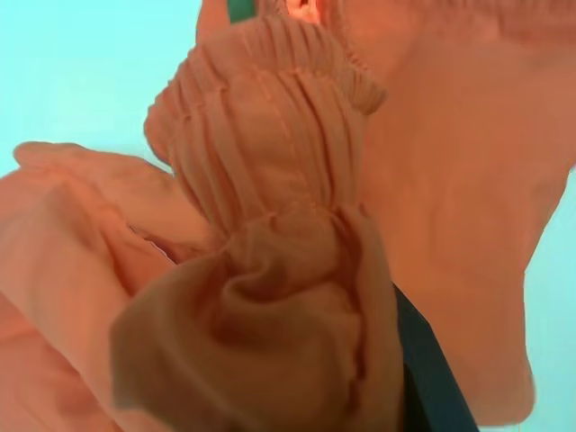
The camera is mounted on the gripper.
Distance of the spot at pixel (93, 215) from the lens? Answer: 13.5 centimeters
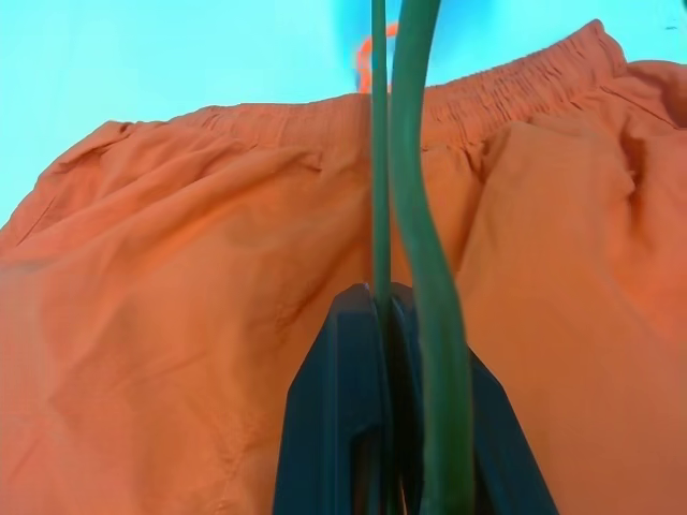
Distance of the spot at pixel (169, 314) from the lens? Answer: 16.5 centimeters
